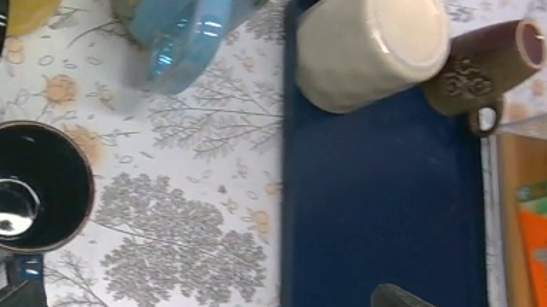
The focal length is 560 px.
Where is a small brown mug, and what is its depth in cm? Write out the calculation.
Pixel: (493, 58)
Opposite edges: (451, 115), (522, 20)
Apparent span = √((522 − 451)² + (115 − 20)²) = 119 px
Physical span ≈ 9.5 cm
Depth = focal length × physical span / apparent span = 560 × 9.5 / 119 = 44.7 cm
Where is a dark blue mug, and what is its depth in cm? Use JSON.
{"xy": [22, 198], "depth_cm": 32.7}
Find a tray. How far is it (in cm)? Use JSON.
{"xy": [382, 179], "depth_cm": 46.6}
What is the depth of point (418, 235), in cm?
47.8
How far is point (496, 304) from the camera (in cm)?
51.6
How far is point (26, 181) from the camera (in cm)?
32.1
